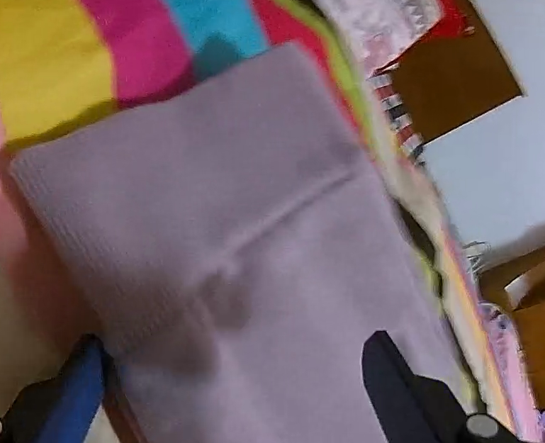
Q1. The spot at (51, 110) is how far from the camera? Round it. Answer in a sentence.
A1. Looking through the camera, the spot at (51, 110) is about 11 cm away.

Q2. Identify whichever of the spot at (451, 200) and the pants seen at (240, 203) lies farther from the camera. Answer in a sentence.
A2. For the spot at (451, 200) versus the pants seen at (240, 203), the deeper object is the spot at (451, 200).

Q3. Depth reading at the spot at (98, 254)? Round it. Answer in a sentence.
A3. The estimated depth of the spot at (98, 254) from the camera is 11 cm.

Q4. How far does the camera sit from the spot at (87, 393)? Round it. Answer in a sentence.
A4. The camera sees the spot at (87, 393) at a depth of 9 cm.

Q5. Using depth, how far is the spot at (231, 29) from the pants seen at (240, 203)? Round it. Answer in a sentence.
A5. The Euclidean distance from the spot at (231, 29) to the pants seen at (240, 203) measures 10 cm.

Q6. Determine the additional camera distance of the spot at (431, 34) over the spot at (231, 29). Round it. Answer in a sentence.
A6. The extra depth of the spot at (431, 34) over the spot at (231, 29) is 112 cm.

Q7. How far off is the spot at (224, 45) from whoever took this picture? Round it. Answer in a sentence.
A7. Along the camera's viewing axis, the spot at (224, 45) is 19 cm out.

